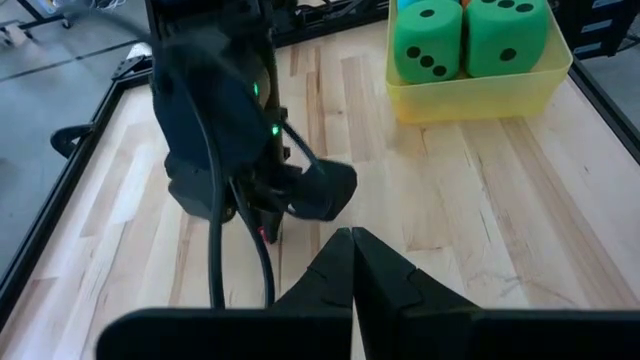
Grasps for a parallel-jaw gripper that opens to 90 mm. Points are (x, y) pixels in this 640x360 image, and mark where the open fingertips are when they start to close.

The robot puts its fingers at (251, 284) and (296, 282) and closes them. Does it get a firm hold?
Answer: Yes

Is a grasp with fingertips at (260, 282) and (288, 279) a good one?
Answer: Yes

